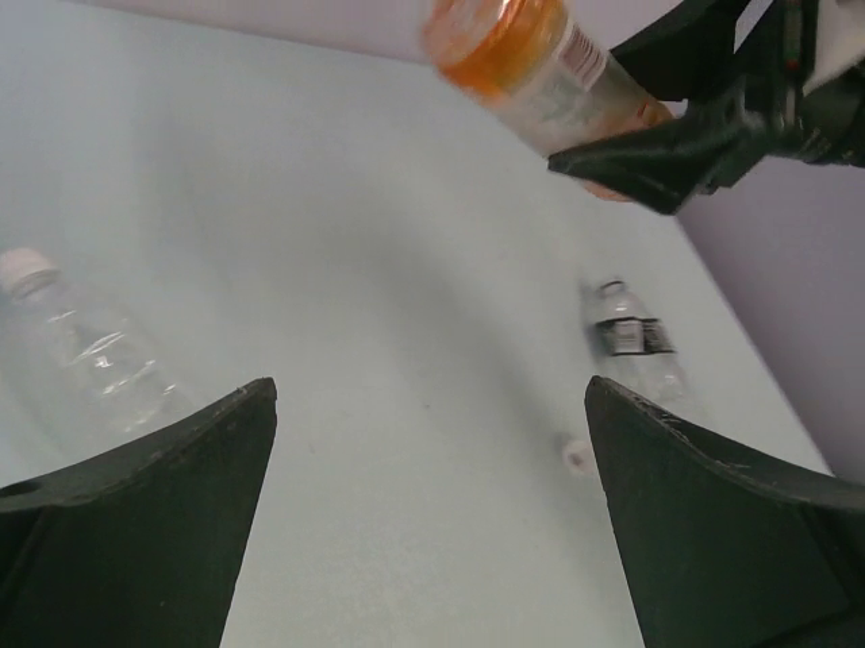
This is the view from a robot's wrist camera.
Which way the white cap at 22,263 moves to reach the orange-tinted bottle, left or right in the image: right.
Vertical direction in the photo, the orange-tinted bottle to the white cap at 22,263: down.
